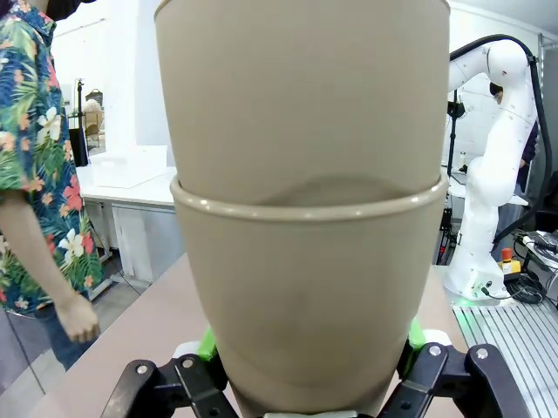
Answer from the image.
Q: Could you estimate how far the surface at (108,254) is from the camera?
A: 248.1 cm
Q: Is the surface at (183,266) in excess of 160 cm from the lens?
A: no
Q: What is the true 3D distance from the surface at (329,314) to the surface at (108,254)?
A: 287.3 cm
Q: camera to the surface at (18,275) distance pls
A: 48.0 cm
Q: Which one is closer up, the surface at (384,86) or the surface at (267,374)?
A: the surface at (384,86)
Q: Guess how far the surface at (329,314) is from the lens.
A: 7.2 cm
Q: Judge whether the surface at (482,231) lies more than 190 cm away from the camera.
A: no
